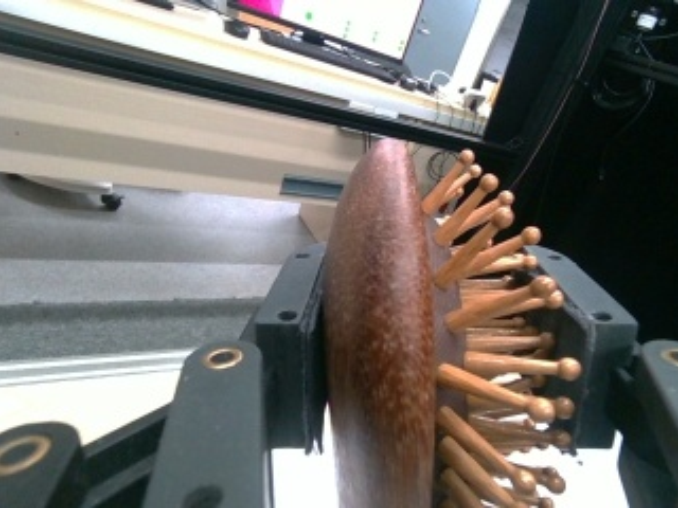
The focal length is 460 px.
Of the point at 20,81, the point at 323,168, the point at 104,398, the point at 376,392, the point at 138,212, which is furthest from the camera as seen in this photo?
the point at 138,212

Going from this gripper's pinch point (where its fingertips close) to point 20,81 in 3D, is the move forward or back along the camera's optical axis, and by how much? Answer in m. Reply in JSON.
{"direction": "forward", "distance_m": 0.931}

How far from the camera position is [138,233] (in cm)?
163.2

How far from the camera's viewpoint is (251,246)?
5.828 ft

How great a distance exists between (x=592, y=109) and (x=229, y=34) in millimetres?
995

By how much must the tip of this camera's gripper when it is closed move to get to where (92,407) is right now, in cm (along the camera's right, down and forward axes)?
(-19.4, 10.2, 22.9)

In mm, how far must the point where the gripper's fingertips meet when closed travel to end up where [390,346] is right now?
44

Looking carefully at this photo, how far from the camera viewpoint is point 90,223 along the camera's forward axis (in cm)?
160.8

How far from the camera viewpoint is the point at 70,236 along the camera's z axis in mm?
1518

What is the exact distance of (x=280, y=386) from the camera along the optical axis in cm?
8.3

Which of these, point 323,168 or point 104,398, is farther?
point 323,168

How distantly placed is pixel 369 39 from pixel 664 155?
3.229 feet

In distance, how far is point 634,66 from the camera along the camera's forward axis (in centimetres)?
109.8

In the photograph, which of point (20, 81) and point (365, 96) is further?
point (365, 96)

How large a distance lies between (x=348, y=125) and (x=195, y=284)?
761mm

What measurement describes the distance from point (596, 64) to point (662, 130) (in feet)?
0.788

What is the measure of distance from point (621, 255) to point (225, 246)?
51.30 inches

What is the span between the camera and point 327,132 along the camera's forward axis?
1.369 m

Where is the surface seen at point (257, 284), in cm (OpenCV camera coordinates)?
(-27.1, 10.3, 157.8)

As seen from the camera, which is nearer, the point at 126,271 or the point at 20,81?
the point at 20,81

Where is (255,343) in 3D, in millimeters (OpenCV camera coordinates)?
(-15, 16, 83)

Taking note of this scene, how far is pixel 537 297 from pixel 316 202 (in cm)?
143.6

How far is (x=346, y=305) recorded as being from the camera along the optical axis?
0.079 m

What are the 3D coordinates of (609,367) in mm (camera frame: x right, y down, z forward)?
(48, 20, 77)

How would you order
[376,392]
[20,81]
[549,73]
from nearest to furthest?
1. [376,392]
2. [20,81]
3. [549,73]

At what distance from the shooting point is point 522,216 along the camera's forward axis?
4.372 feet

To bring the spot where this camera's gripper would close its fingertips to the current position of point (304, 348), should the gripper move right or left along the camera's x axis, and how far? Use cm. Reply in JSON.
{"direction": "left", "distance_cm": 2.5}
